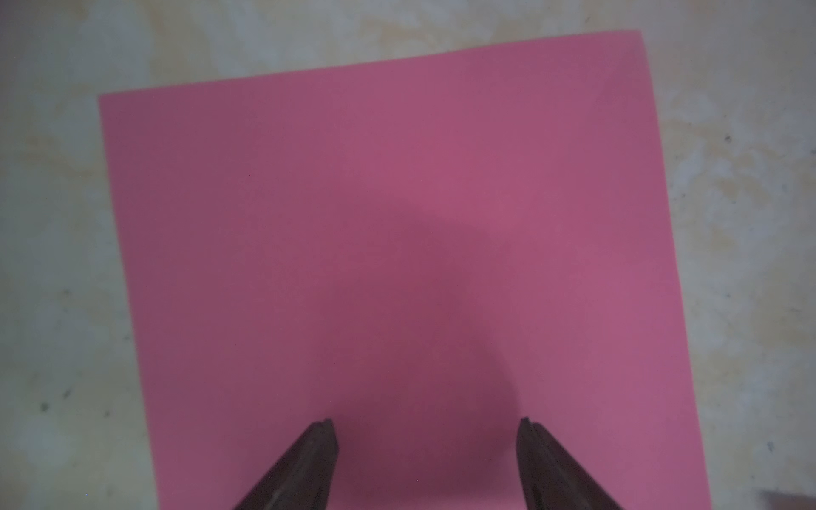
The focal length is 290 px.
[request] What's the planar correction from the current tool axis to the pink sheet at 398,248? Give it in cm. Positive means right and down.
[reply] -0.5, -5.0
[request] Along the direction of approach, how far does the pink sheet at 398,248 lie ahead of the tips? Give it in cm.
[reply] 2.3
